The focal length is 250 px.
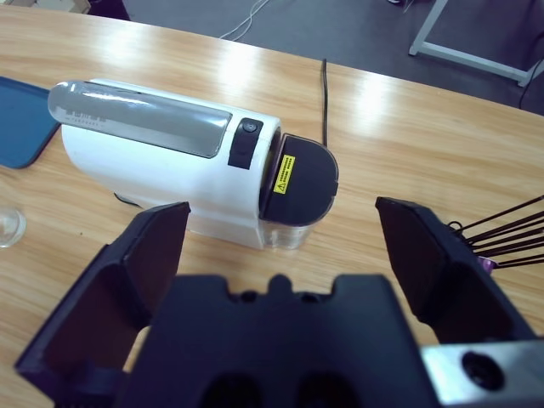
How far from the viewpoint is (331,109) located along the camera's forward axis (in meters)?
0.502

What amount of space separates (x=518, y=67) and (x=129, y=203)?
2247mm

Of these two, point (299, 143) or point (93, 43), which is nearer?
point (299, 143)

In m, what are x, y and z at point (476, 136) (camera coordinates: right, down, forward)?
(0.389, -0.157, 0.493)

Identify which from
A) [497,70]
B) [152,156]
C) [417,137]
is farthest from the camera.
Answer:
[497,70]

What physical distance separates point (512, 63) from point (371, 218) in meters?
1.958

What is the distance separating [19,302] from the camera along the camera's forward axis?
0.376m

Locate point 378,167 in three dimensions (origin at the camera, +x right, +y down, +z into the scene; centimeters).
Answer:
(18.4, -9.1, 46.6)

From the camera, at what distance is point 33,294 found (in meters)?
0.381

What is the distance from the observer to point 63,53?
52.4cm

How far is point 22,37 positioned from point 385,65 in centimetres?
165.0

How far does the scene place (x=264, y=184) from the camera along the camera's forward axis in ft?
0.852

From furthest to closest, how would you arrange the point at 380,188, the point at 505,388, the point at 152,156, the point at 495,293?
the point at 380,188 → the point at 152,156 → the point at 495,293 → the point at 505,388

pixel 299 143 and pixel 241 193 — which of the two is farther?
pixel 299 143

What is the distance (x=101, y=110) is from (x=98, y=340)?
0.232m

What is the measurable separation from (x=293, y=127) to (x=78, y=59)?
1.572 feet

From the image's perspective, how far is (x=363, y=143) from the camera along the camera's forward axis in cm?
48.0

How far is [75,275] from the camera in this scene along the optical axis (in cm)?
39.1

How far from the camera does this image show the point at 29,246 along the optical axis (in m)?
0.403

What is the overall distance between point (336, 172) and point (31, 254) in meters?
0.493

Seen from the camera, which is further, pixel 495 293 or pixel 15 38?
pixel 15 38

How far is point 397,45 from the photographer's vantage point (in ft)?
5.147

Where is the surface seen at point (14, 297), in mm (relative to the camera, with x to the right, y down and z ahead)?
(-412, 126, 378)
